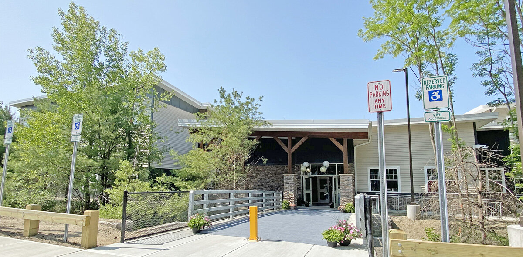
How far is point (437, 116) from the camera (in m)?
3.895
